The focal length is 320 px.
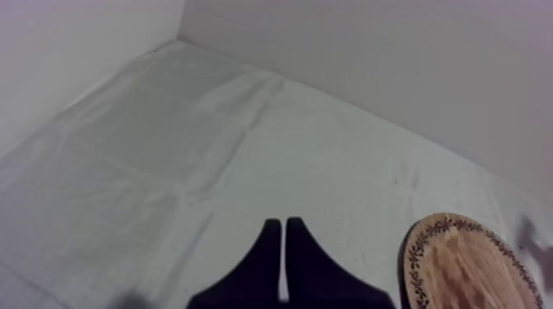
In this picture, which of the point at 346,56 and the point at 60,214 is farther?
the point at 346,56

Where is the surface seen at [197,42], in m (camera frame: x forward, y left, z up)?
(0.644, 0.170, 0.249)

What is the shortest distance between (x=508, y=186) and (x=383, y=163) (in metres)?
0.356

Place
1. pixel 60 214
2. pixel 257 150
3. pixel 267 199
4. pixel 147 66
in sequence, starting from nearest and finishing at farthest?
pixel 60 214
pixel 267 199
pixel 257 150
pixel 147 66

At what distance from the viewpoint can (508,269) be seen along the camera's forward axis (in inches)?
14.00

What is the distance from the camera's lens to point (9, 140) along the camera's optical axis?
32.3 cm

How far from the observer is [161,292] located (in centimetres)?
25.6

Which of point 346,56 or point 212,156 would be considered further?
point 346,56

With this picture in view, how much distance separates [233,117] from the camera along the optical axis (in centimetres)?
48.0

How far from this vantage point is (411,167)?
0.509 meters

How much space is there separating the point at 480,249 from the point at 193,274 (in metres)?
0.386

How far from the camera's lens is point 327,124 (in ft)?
1.756

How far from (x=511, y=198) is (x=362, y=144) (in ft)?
1.202

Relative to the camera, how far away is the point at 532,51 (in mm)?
430

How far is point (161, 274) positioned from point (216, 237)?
0.070m

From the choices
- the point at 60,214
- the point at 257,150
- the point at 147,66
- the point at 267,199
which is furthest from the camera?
the point at 147,66

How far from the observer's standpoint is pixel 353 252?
34.4 cm

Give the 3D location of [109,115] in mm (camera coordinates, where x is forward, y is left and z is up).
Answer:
(419, 244, 61)

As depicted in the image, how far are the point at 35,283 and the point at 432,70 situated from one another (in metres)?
0.671

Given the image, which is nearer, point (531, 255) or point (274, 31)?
point (531, 255)

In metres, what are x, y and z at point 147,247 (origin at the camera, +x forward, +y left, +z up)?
(0.289, 0.128, -0.090)

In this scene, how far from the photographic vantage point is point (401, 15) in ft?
1.634

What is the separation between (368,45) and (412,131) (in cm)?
19.6
